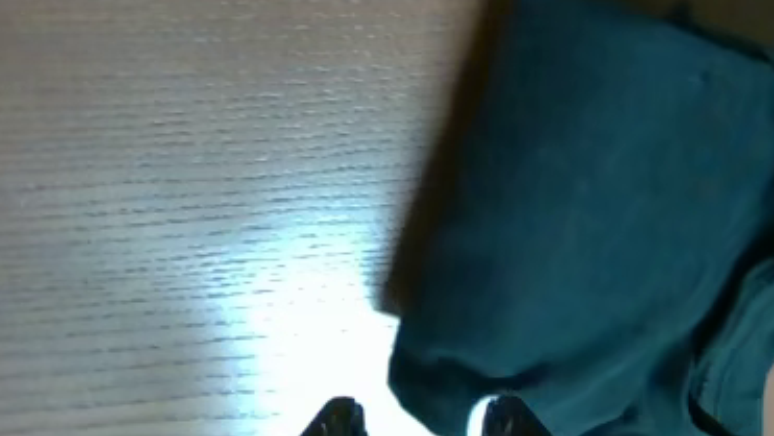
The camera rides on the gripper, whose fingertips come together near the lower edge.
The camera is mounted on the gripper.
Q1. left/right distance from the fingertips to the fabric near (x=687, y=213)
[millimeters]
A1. right: 82 millimeters

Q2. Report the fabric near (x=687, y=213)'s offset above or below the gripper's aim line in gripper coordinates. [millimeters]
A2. down: 27 millimeters

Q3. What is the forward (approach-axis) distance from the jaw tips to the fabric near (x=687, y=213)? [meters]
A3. about 0.116 meters

